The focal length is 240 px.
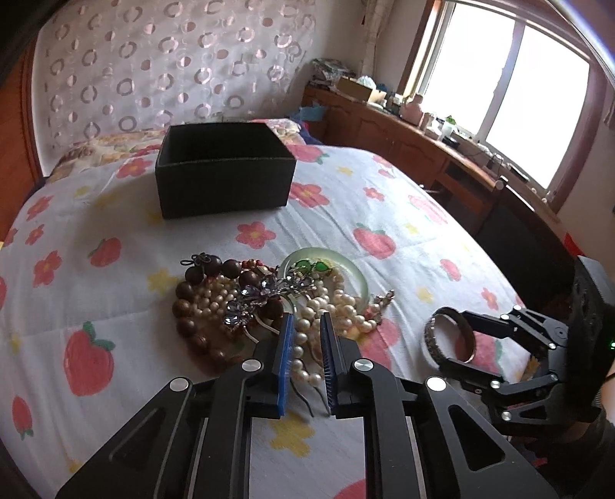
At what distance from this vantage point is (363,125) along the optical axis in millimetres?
1452

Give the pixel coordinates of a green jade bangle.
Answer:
(358, 276)

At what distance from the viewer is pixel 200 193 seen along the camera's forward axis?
0.618 ft

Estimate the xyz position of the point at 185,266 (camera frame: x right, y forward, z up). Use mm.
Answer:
(-94, 166, -5)

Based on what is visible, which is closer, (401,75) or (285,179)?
(285,179)

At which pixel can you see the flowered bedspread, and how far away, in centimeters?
[115,299], 12.9 centimeters

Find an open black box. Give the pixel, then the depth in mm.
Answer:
(226, 184), 193 mm

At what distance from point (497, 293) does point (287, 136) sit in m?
1.165

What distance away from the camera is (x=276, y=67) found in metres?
1.495

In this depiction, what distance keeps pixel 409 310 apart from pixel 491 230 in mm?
692

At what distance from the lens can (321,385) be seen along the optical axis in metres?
0.132

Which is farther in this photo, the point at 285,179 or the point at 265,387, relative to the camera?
the point at 285,179

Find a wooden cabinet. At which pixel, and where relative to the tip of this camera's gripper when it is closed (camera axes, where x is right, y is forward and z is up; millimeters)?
(423, 146), offset (678, 1012, 704)

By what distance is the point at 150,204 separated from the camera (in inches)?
7.98

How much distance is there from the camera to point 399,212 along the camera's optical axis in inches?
11.93

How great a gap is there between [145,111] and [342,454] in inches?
84.18

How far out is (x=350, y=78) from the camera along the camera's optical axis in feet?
4.698

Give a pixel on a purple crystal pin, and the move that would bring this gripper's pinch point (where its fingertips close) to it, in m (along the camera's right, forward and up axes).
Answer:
(253, 296), offset (-0.033, 0.012, 0.013)

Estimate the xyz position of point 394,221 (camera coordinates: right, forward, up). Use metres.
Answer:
(0.110, 0.282, 0.050)

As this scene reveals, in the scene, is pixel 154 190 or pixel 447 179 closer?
pixel 154 190

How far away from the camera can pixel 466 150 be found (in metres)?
1.188

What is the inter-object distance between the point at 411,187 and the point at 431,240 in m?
0.154
